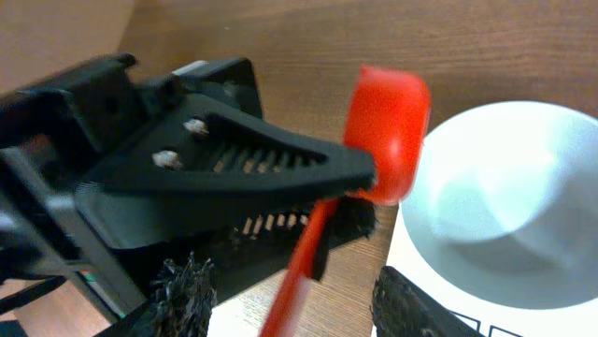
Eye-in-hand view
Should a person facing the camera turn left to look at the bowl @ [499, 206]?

yes

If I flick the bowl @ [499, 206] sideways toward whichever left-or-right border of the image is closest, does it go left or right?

right

